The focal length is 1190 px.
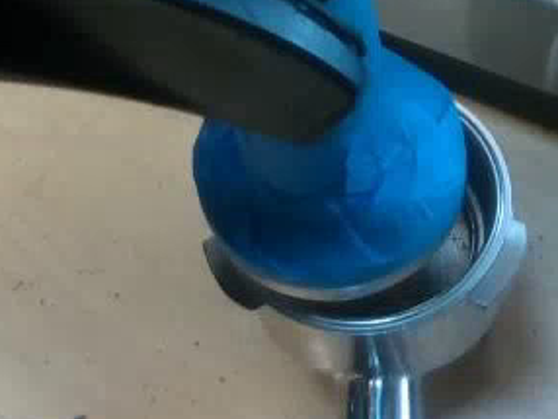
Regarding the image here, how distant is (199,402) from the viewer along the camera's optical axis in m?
0.29

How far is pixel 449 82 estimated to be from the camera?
1.101 feet

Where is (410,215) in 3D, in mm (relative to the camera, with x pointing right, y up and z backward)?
(23, -1, -205)

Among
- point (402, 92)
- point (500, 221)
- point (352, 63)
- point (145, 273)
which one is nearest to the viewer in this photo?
point (352, 63)

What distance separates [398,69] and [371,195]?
0.077 feet

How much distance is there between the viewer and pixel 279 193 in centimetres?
20.7

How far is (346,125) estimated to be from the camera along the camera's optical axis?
7.41 inches

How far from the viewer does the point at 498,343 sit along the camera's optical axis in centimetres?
28.8

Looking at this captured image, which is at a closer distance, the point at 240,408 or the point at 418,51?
the point at 240,408

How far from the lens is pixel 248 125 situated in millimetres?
172

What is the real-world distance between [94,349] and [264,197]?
0.373ft

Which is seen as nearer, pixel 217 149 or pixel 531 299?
pixel 217 149

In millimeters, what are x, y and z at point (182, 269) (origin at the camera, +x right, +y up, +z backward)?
(-26, -16, -317)

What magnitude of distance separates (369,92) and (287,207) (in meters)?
0.03

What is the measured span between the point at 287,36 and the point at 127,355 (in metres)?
0.17

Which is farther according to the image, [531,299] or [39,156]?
[39,156]

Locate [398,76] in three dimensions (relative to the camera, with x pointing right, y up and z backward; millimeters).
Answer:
(21, 23, -207)

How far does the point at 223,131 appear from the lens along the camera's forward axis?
217mm

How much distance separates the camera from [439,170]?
0.21 metres

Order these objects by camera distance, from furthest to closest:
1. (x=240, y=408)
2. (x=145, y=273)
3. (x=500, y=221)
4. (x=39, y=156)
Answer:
(x=39, y=156) → (x=145, y=273) → (x=240, y=408) → (x=500, y=221)

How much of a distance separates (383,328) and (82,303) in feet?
0.37

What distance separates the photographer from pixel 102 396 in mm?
298
